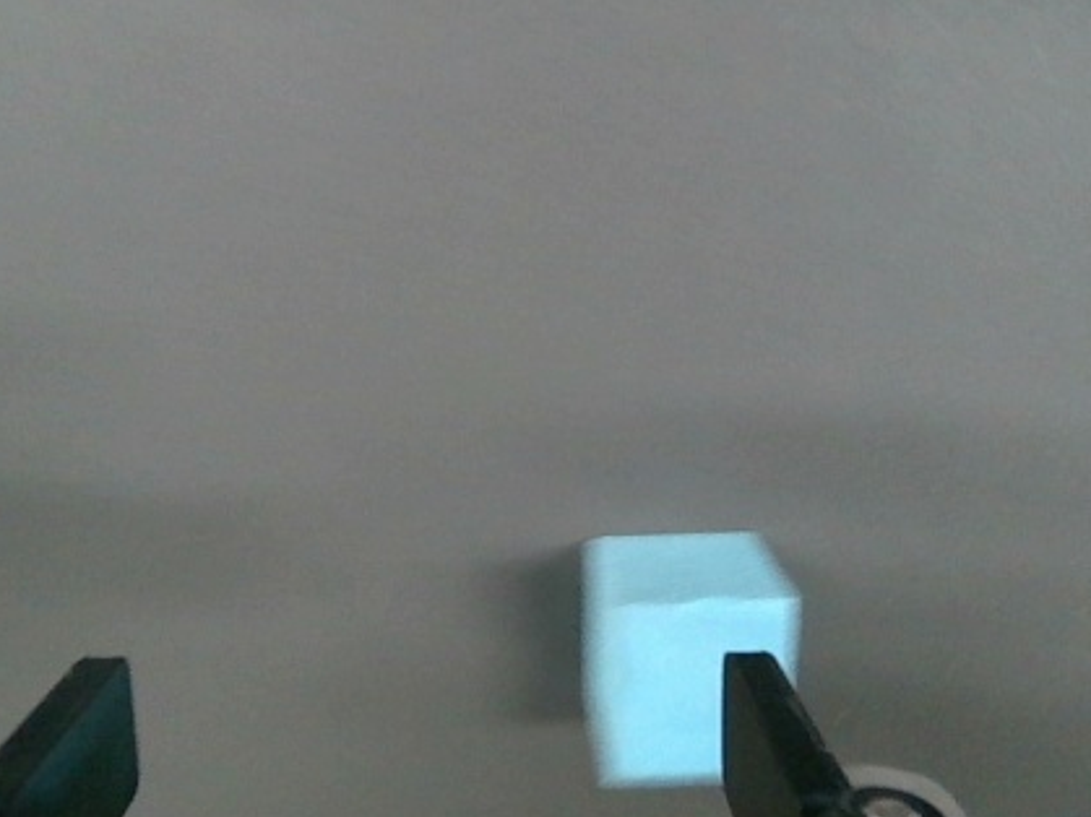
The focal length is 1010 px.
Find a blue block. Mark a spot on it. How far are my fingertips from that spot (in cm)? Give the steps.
Where the fingertips would meet: pixel (431, 720), depth ≈ 16.4 cm
Blue block: pixel (675, 602), depth ≈ 31.0 cm
Forward = object depth - fingertip depth = 31.0 - 16.4 = 14.6 cm
Right of the fingertips ≈ 6.6 cm
Down from the fingertips ≈ 1.9 cm
Straight-line distance = sqrt(forward^2 + right^2 + down^2) = sqrt(14.6^2 + 6.6^2 + 1.9^2) = 16.1 cm
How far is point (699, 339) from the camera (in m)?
0.358
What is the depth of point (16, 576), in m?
0.370
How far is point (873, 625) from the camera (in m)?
0.377
